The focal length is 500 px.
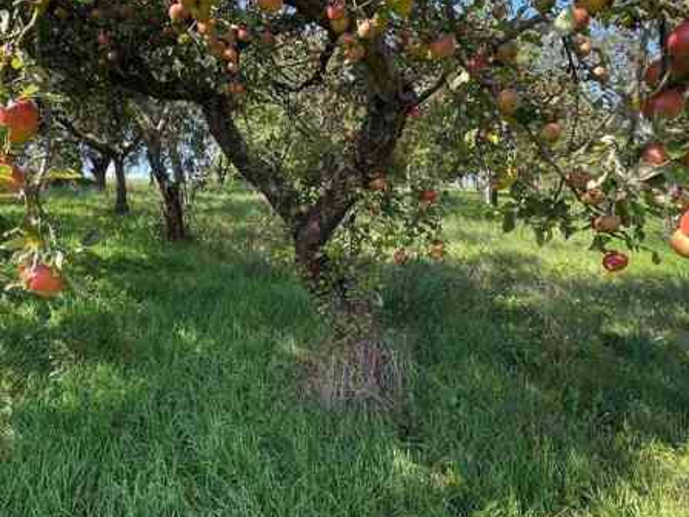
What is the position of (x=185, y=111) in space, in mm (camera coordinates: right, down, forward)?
(-2957, -2679, 8804)

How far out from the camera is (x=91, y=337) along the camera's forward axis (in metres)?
4.31

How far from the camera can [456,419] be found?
349cm

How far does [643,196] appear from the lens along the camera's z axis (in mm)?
1439

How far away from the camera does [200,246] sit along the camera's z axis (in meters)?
8.40

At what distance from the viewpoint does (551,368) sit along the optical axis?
14.3 ft

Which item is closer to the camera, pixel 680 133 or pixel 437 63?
pixel 680 133

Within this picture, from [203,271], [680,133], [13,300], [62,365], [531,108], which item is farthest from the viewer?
[203,271]

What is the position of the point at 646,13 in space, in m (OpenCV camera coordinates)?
(0.73, -0.60, 1.31)

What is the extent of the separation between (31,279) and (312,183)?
3622mm

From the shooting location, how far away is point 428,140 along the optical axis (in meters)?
5.17

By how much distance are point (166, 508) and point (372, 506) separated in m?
1.08

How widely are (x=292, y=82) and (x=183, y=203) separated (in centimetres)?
567

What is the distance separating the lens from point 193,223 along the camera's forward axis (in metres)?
11.0

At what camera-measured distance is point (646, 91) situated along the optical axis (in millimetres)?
1242

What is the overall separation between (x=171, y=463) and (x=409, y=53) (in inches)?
106

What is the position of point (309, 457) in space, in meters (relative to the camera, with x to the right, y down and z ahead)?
(-0.23, 1.19, 2.98)

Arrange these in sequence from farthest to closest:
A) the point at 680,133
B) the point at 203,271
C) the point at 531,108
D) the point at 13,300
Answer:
the point at 203,271
the point at 13,300
the point at 531,108
the point at 680,133

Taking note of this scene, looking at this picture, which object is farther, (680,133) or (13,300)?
(13,300)

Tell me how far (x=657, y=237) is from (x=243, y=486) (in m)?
11.9

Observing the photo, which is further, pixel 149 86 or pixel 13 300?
pixel 13 300

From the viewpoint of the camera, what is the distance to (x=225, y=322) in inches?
190

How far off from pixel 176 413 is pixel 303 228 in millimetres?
1732
